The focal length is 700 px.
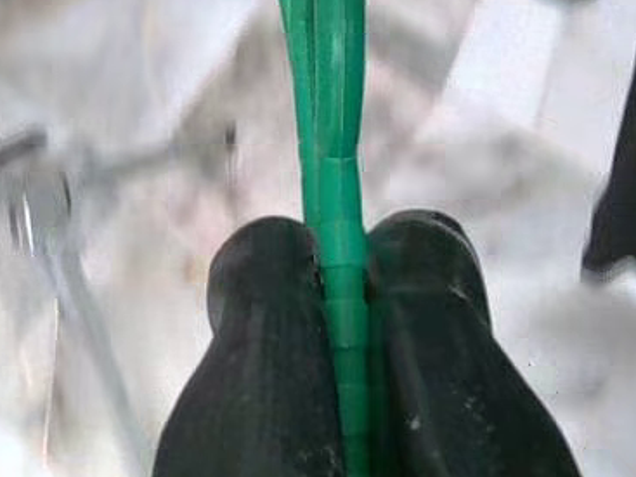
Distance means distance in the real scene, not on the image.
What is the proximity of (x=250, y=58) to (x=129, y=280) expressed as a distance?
33.1 centimetres

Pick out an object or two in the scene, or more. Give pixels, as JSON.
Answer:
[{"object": "green hanger", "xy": [328, 141]}]

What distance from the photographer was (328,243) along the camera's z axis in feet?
0.288

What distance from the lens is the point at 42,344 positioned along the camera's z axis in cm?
82.8

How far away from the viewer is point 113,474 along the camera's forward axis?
745 mm

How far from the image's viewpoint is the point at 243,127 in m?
0.872

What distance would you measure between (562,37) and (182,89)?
1.564 feet

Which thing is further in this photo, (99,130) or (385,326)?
(99,130)

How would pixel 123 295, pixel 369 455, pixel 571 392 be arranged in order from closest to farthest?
pixel 369 455 → pixel 571 392 → pixel 123 295

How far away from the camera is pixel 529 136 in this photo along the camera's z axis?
2.572 feet

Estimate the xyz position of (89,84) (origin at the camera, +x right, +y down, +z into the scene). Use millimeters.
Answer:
(-322, -218, 964)

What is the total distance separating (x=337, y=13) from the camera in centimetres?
9.1

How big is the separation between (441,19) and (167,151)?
0.381 meters

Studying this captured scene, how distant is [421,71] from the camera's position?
84.4cm

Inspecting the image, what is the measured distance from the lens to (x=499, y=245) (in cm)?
74.2

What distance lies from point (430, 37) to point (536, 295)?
1.143 feet

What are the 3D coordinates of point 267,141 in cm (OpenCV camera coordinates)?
(-6.1, -12.0, 85.5)

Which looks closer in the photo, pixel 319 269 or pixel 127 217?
pixel 319 269
